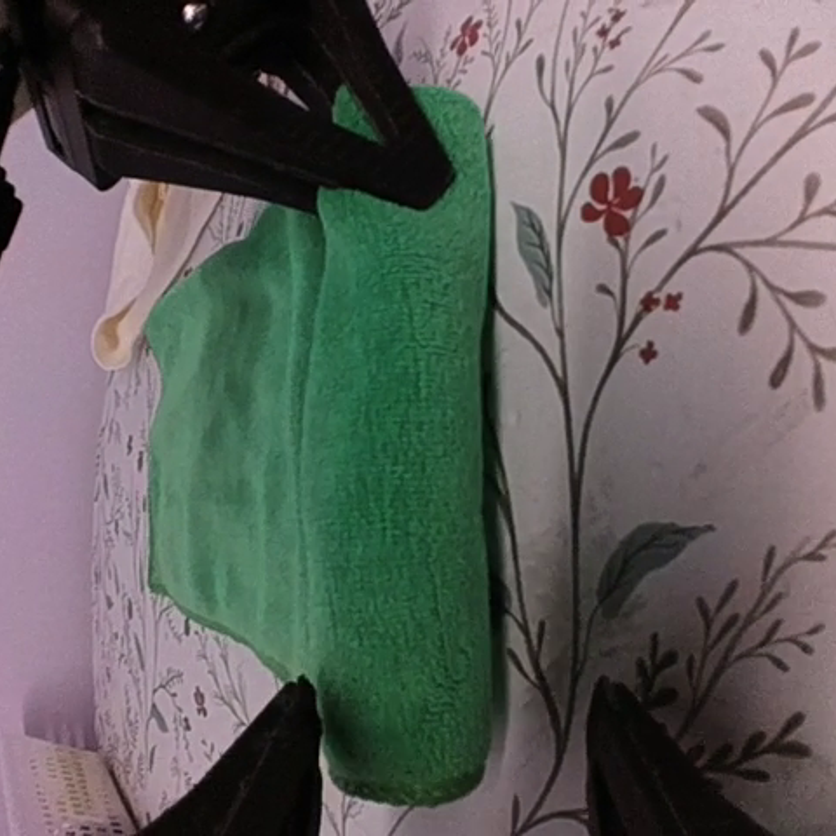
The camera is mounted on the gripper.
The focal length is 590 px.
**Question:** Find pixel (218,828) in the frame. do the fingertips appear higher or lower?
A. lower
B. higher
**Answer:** B

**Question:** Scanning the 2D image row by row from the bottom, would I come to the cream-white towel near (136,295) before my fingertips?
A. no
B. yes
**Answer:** A

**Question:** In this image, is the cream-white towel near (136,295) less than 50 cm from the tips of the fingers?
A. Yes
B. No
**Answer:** A

